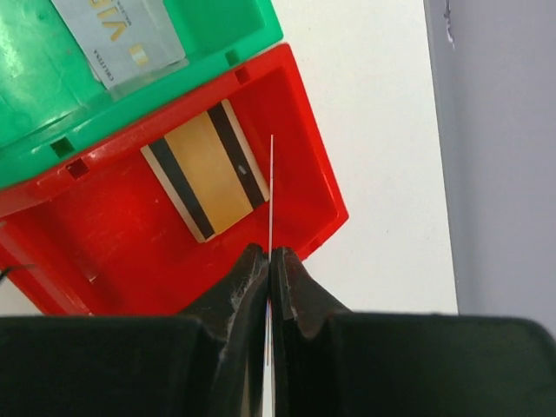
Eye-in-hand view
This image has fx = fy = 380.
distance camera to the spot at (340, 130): 34.4 cm.
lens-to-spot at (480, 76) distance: 39.1 cm.
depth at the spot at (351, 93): 34.3 cm.
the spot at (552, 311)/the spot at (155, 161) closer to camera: The spot at (155, 161).
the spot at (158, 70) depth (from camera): 22.9 cm.
